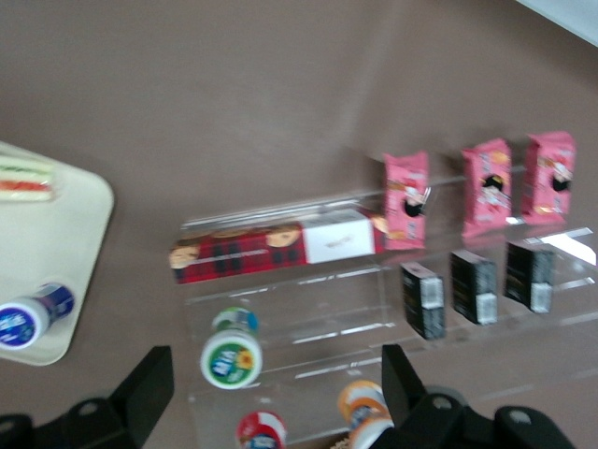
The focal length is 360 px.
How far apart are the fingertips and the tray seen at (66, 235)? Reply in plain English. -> Distance from the fingertips to the tray seen at (66, 235): 0.430 m.
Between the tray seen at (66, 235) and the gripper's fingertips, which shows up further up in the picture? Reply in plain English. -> The tray seen at (66, 235) is further up in the picture.
